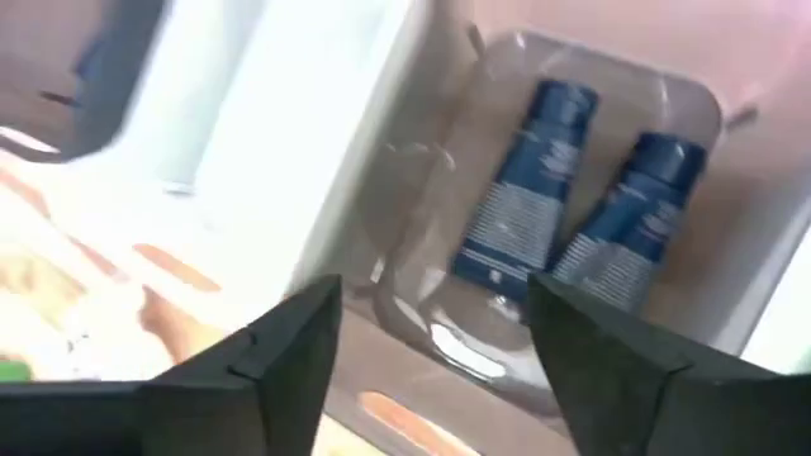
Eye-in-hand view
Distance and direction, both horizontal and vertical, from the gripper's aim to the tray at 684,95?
Correction is 4.7 inches right and 1.8 inches up.

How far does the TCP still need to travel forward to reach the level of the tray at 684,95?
About 4.1 inches, forward only.

